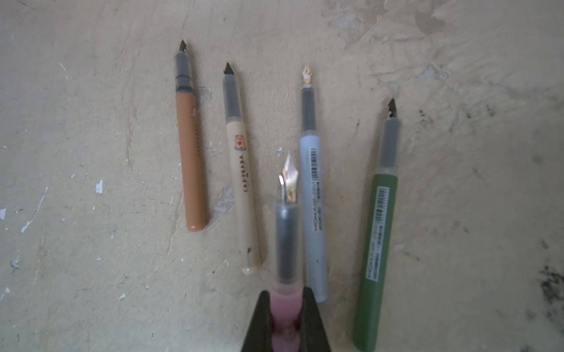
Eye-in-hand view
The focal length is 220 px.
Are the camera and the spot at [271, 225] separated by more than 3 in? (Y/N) Y
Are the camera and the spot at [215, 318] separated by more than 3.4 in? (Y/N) Y
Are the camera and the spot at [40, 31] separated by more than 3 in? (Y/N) Y
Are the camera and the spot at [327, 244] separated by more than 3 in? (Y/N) Y
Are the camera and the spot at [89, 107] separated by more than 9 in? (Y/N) N
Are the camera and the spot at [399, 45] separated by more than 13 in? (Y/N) N
